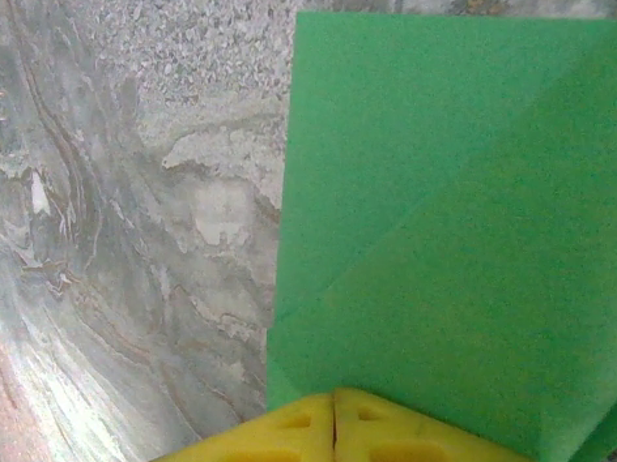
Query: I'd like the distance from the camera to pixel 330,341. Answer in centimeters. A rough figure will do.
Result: 9
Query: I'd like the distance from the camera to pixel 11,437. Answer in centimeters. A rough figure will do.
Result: 34
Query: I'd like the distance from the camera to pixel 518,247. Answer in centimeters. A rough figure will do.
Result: 6
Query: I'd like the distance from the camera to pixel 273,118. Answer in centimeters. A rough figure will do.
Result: 10
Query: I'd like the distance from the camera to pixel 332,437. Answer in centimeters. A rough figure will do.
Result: 7
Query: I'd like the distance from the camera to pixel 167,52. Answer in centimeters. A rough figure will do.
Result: 12
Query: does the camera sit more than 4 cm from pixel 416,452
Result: yes
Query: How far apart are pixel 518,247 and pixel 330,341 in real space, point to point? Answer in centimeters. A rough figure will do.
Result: 4
